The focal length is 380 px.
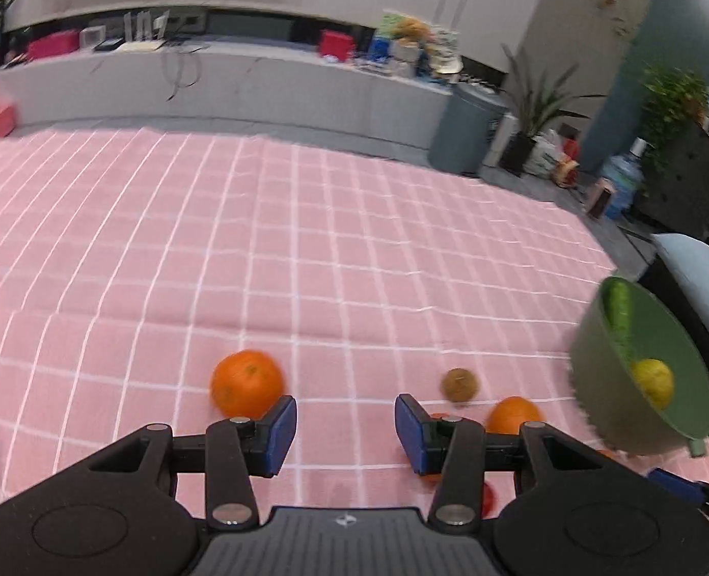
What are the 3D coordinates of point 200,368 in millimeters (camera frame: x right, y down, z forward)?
(-103, 53, 235)

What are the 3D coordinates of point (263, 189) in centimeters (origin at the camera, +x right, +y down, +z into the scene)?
(-10.0, -11.1, 40.3)

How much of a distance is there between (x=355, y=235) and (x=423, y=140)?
1467 millimetres

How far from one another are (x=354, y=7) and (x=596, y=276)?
1.590m

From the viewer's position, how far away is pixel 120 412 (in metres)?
0.196

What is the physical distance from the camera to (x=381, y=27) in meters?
1.461

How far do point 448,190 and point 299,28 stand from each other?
147.6cm

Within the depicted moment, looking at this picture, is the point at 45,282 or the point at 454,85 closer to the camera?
the point at 45,282

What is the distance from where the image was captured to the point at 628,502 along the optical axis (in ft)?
0.165

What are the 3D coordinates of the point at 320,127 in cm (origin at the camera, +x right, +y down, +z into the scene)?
(-14.7, -71.0, 155.9)

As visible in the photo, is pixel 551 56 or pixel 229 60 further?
pixel 551 56

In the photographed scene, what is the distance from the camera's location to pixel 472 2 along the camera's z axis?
1.385m

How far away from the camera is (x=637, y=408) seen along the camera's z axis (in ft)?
0.715

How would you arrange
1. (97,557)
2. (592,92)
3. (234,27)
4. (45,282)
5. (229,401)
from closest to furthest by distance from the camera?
1. (97,557)
2. (229,401)
3. (45,282)
4. (234,27)
5. (592,92)

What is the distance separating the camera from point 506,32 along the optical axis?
4.935 ft

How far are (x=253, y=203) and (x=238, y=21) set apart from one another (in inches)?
61.90

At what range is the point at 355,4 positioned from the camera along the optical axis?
1376 millimetres

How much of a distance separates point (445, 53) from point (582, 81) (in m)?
0.930

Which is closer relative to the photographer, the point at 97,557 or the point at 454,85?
the point at 97,557

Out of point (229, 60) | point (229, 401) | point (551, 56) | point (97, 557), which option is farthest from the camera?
point (551, 56)

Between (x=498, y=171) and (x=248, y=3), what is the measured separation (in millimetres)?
1480

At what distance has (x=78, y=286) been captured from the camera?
24.9cm

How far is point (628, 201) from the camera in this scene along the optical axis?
1.868 metres
